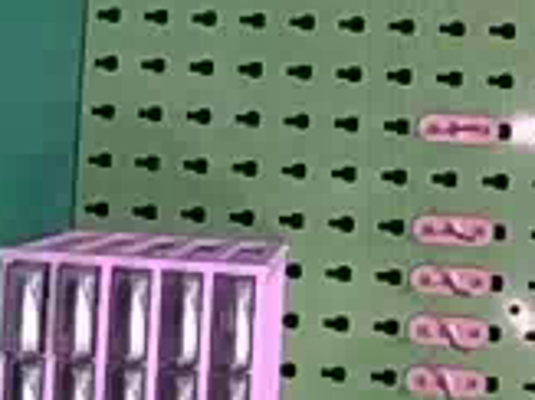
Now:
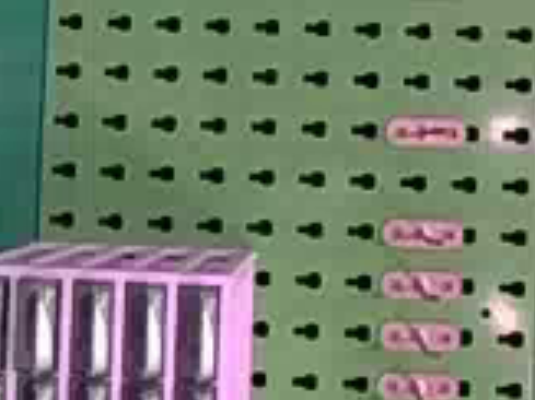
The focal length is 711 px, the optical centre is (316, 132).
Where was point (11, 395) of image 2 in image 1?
[50, 378]
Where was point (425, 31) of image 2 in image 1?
[458, 28]
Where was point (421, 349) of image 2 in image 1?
[450, 344]
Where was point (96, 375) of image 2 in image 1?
[133, 361]
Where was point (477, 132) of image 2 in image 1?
[509, 130]
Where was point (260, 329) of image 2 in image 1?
[290, 321]
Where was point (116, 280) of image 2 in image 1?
[154, 268]
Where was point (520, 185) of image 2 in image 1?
out of view
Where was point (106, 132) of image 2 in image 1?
[142, 124]
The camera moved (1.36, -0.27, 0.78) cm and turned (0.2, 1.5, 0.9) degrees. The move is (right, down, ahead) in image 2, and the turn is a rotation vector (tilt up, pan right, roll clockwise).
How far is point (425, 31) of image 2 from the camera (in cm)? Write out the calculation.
Match in image 1: (458, 28)
Lens distortion: small
Corrected for the turn = (458, 28) rotated by (-0.2, -1.5, -0.9) degrees = (437, 29)
Disparity in x = 437 − 425 = 12 px
Pixels from centre = 437 − 316 = 121 px
Depth = (focal length × move right − pixels from centre × move ahead) / disparity = (711 × 1.36 − 121 × 0.78) / 12 = (966.96 − 94.38) / 12 = 872.58 / 12 = 72.7 cm
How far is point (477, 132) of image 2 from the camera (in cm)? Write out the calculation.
Match in image 1: (509, 130)
Lens distortion: small
Corrected for the turn = (509, 130) rotated by (-0.2, -1.5, -0.9) degrees = (489, 130)
Disparity in x = 489 − 477 = 12 px
Pixels from centre = 489 − 316 = 173 px
Depth = (focal length × move right − pixels from centre × move ahead) / disparity = (711 × 1.36 − 173 × 0.78) / 12 = (966.96 − 134.94) / 12 = 832.02 / 12 = 69.3 cm
